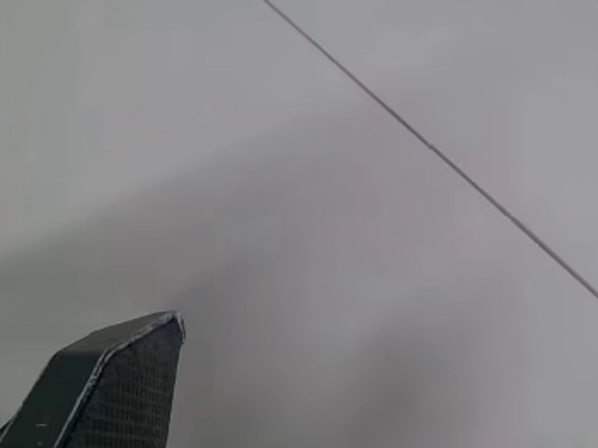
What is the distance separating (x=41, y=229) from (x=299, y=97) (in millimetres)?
108

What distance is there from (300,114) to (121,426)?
18.2 centimetres

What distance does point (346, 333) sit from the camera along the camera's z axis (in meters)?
0.190

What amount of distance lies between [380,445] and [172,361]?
0.297 ft

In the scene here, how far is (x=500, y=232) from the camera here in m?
0.240

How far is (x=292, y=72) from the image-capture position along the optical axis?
259mm

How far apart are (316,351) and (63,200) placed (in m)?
0.082

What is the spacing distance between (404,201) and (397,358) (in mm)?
65

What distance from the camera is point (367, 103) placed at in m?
0.261

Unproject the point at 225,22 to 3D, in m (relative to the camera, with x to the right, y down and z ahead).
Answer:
(-0.027, -0.076, 0.265)

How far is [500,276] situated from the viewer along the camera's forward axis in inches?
8.89

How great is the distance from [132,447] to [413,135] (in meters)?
0.201

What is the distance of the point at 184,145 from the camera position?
0.710 ft

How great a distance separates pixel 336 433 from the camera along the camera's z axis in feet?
0.553

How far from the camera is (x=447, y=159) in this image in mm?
258

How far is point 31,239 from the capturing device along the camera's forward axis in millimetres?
179

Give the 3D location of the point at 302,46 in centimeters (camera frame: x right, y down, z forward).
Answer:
(0.2, -6.8, 27.0)

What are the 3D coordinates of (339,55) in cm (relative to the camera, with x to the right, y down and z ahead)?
(1.7, -6.6, 27.5)
